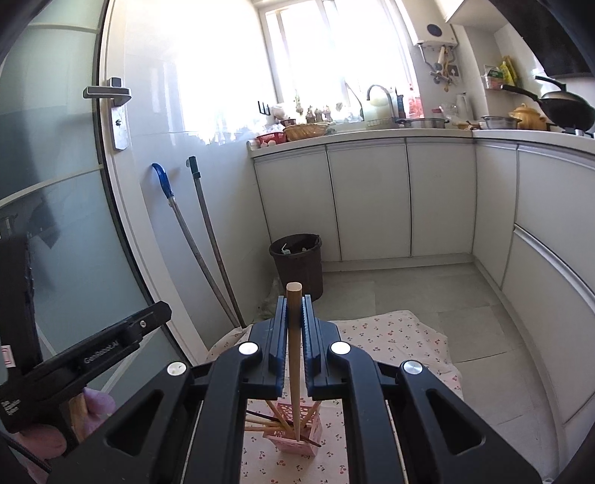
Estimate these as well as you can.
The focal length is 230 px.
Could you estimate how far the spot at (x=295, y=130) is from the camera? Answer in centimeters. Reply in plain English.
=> The estimated depth of the spot at (x=295, y=130) from the camera is 117 cm.
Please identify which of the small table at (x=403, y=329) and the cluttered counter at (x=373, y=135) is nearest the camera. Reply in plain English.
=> Between the small table at (x=403, y=329) and the cluttered counter at (x=373, y=135), the one closer to the camera is the small table.
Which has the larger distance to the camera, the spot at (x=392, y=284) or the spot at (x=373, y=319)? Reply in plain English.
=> Looking at the spot at (x=392, y=284) and the spot at (x=373, y=319), the one further back is the spot at (x=392, y=284).
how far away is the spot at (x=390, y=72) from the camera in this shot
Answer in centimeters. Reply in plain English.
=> The camera is separated from the spot at (x=390, y=72) by 129 cm.
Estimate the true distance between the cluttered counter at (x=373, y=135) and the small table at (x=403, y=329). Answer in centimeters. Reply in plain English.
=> The distance of the cluttered counter at (x=373, y=135) from the small table at (x=403, y=329) is about 87 cm.
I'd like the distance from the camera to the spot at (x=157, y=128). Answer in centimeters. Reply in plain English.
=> Looking through the camera, the spot at (x=157, y=128) is about 56 cm away.
